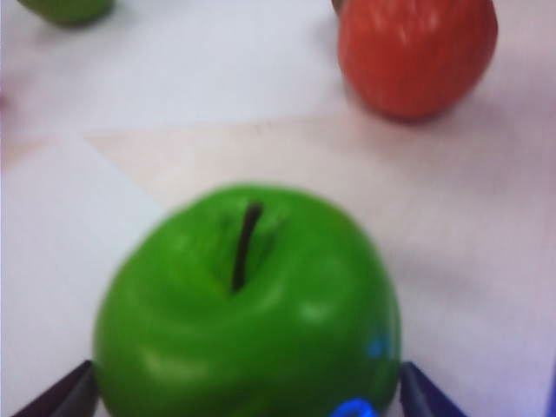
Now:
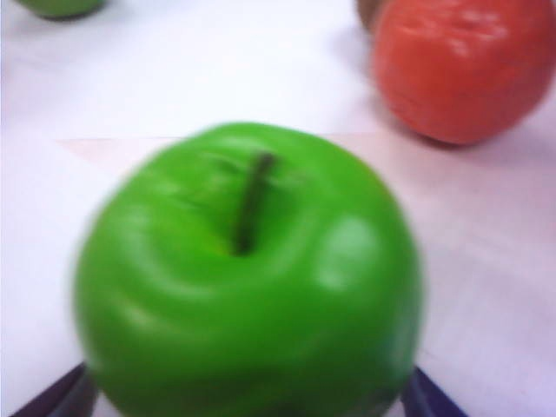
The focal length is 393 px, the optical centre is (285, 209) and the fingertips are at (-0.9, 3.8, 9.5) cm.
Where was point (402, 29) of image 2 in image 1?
[357, 22]
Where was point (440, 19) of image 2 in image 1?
[386, 13]
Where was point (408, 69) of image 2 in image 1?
[363, 58]
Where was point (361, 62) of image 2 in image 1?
[335, 48]
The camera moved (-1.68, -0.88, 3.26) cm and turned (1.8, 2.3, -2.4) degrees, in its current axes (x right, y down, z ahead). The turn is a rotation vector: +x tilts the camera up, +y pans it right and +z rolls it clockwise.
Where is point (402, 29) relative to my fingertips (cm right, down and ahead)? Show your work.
Same point in image 1: (357, 22)
Lens distortion: small
Without the rotation = (357, 22) rotated by (-1.8, -2.3, 2.4) degrees = (347, 41)
Shift in x = 347 − 402 = -55 px
Pixels from centre = 347 − 285 = 62 px
Depth = (focal length × move right − pixels from centre × move ahead) / shift = (393 × (-1.68) − 62 × 3.26) / (-55) = (-660.24 − 202.12) / (-55) = -862.36 / (-55) = 15.7 cm
Right of the camera = (x − centre x) × depth / focal length = (402 − 285) × 15.7 / 393 = 4.7 cm
Down from the camera = (y − centre y) × depth / focal length = (29 − 209) × 15.7 / 393 = -7.2 cm
From the fingertips = (right, down, depth) − fingertips = (4.7, -7.2, 15.7) − (-0.9, 3.8, 9.5) = (5.6, -11.0, 6.2) cm
Between the fingers? no
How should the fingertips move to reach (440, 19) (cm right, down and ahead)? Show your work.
Same point in image 1: (386, 13)
Lens distortion: small
Without the rotation = (386, 13) rotated by (-1.8, -2.3, 2.4) degrees = (376, 34)
Shift in x = 376 − 440 = -64 px
Pixels from centre = 376 − 285 = 91 px
Depth = (focal length × move right − pixels from centre × move ahead) / shift = (393 × (-1.68) − 91 × 3.26) / (-64) = (-660.24 − 296.66) / (-64) = -956.9 / (-64) = 15.0 cm
Right of the camera = (x − centre x) × depth / focal length = (440 − 285) × 15.0 / 393 = 5.9 cm
Down from the camera = (y − centre y) × depth / focal length = (19 − 209) × 15.0 / 393 = -7.3 cm
From the fingertips = (right, down, depth) − fingertips = (5.9, -7.3, 15.0) − (-0.9, 3.8, 9.5) = (6.8, -11.1, 5.5) cm
Between the fingers? no
